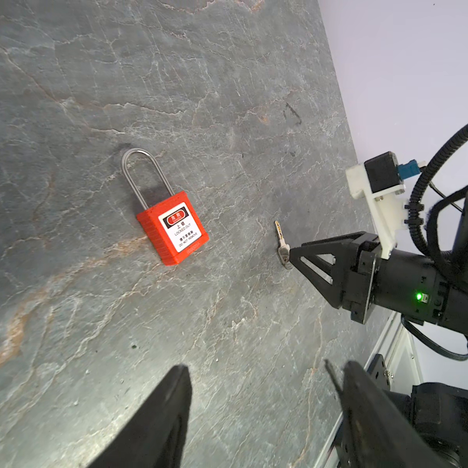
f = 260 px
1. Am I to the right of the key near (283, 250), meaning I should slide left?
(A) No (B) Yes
A
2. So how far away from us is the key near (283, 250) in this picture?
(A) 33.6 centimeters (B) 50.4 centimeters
A
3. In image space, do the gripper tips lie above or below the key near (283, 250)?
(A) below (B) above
A
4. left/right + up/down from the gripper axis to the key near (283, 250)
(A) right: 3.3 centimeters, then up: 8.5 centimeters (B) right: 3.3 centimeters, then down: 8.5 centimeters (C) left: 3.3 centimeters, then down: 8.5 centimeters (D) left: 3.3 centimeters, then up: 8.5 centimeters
B
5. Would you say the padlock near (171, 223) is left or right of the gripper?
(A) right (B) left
B
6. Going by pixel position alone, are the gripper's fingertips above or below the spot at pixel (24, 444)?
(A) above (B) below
A
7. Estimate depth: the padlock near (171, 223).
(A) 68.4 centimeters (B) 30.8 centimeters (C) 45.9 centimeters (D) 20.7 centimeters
D
